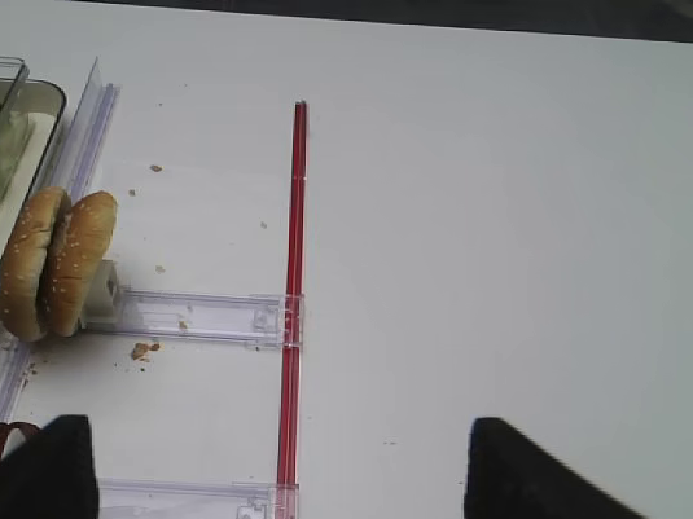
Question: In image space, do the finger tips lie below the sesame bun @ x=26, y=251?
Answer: Yes.

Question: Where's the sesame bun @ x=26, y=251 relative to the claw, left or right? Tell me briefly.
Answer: From what I can see, left.

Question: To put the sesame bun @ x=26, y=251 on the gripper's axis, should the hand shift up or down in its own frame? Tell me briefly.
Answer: Go down.

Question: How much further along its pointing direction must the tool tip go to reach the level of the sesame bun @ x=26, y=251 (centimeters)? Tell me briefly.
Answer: Still 21.5 cm.

